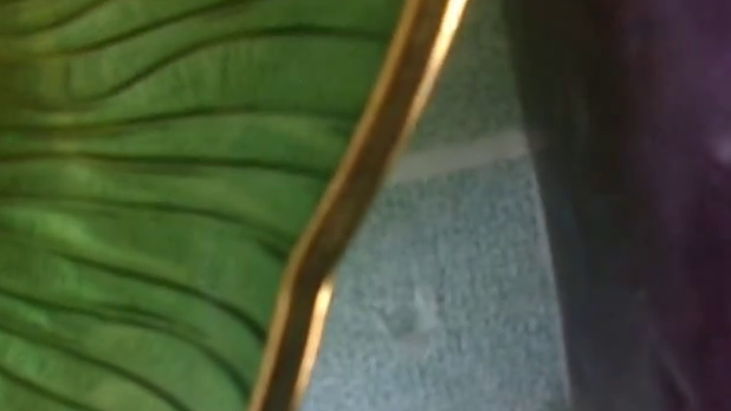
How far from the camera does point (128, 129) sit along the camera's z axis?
112 millimetres

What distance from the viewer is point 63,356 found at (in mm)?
117

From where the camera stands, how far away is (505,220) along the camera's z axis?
0.402 ft

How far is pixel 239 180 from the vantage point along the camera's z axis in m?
0.110

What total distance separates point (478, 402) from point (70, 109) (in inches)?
2.26

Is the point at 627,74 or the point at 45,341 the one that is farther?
the point at 45,341

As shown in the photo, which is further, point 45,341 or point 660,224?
point 45,341

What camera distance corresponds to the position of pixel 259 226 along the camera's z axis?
0.110m

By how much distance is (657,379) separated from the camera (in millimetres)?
97

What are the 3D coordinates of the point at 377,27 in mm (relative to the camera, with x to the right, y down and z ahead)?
(1, -17, 105)

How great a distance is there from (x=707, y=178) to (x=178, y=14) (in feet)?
0.174

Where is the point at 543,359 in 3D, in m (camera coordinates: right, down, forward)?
(0.021, 0.018, 0.126)

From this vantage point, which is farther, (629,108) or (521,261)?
(521,261)

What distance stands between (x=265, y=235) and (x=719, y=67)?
4.6cm

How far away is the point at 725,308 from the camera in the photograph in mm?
94

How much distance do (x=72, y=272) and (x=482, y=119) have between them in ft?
0.157

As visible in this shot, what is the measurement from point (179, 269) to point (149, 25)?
25 millimetres

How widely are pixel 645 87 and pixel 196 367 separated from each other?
54mm

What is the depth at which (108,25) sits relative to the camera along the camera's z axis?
0.111 metres

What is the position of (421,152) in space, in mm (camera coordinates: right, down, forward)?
(6, -6, 120)

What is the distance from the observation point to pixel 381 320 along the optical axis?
0.407 feet
